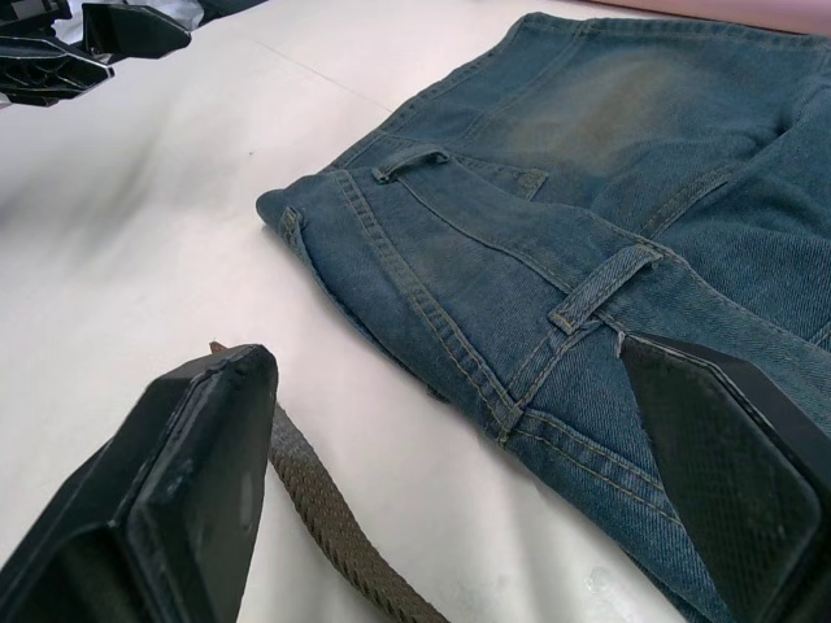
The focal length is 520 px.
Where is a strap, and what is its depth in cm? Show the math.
Pixel: (325, 512)
Edges: (319, 547), (355, 519)
Apparent span = sqrt((355 - 319)^2 + (547 - 519)^2) = 46 px
Actual span: about 1.6 cm
Depth = focal length * actual span / apparent span = 520 * 1.6 / 46 = 18.1 cm
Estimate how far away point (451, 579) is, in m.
0.174
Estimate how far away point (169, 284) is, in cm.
31.3
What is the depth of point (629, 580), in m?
0.163
